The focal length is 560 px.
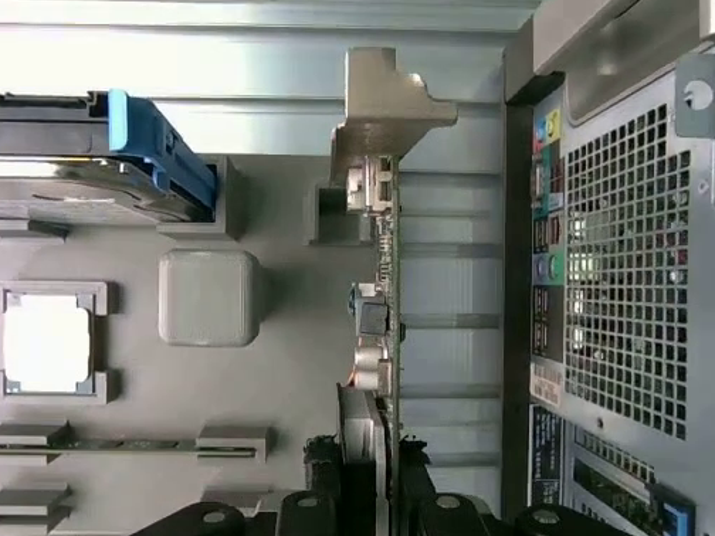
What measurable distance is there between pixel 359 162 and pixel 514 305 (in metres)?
0.177

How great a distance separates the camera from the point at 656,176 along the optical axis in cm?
19.4

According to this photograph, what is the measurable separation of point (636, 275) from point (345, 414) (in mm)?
125

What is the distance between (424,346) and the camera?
31.2 centimetres

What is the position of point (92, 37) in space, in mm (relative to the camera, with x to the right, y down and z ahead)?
(-147, -128, 308)

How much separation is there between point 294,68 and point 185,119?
0.067 metres

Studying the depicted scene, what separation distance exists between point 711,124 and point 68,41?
1.015ft

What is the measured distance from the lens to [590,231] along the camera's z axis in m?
0.241

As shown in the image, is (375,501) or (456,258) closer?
(375,501)

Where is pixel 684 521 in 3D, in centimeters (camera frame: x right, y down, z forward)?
(10.0, 7.7, 16.9)

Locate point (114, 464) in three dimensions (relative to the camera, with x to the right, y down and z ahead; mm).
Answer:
(-133, 107, 293)

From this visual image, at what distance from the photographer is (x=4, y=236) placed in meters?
0.290

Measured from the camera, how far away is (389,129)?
0.413ft

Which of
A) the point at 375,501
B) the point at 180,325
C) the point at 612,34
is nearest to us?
the point at 375,501

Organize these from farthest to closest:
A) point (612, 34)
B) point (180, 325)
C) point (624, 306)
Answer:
point (612, 34) > point (624, 306) > point (180, 325)

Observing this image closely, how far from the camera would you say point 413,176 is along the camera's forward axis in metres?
0.314

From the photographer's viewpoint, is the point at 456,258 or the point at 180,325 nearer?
the point at 180,325

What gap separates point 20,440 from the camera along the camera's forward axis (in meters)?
0.267

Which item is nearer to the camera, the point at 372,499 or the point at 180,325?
the point at 372,499

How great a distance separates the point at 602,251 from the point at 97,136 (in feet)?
0.621

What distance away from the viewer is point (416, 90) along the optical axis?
120mm

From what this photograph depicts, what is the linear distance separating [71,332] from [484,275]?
222 millimetres

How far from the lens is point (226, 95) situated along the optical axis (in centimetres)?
31.0
